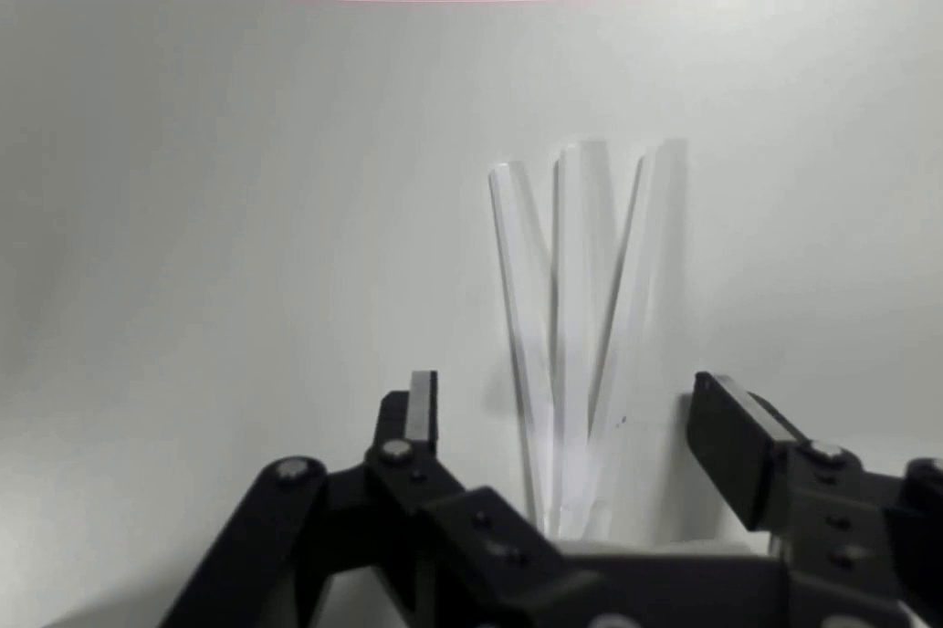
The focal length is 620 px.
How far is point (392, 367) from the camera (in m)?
0.182
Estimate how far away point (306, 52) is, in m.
0.190
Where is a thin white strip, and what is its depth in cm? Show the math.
Position in the image: (518, 225)
Edge pixels: (511, 162), (556, 506)
Size in pixels = sqrt((556 - 511)^2 + (506 - 162)^2) = 347 px
Actual size: about 9.7 cm
Depth = focal length * actual size / size in pixels = 620 * 9.7 / 347 = 17.3 cm
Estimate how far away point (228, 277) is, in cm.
19.2
